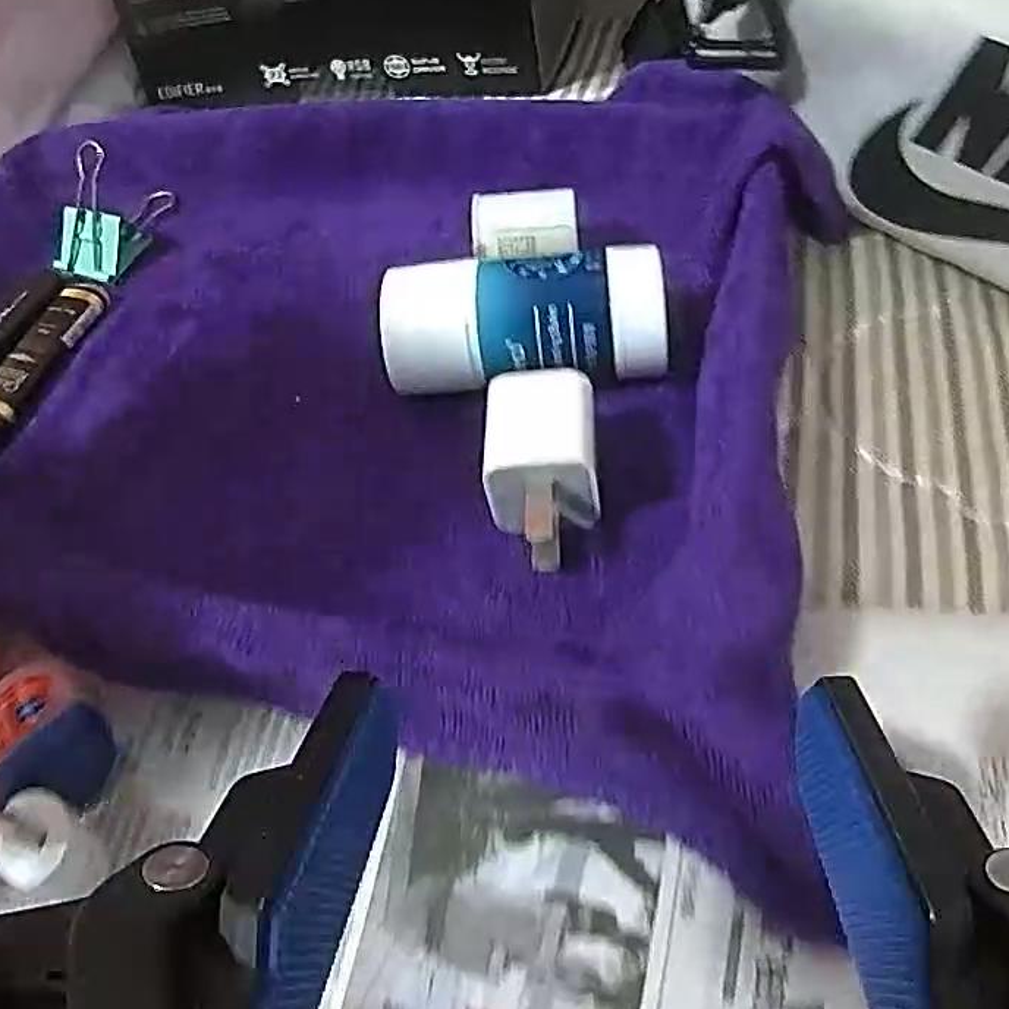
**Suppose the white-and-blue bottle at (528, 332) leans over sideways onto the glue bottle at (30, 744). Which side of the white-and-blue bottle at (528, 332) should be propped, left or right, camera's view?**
Left

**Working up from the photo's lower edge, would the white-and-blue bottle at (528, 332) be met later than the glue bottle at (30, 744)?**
Yes

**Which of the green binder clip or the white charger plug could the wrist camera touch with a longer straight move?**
The green binder clip

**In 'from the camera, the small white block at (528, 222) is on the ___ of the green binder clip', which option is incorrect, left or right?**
Left

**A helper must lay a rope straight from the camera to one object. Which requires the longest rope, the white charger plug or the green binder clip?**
The green binder clip

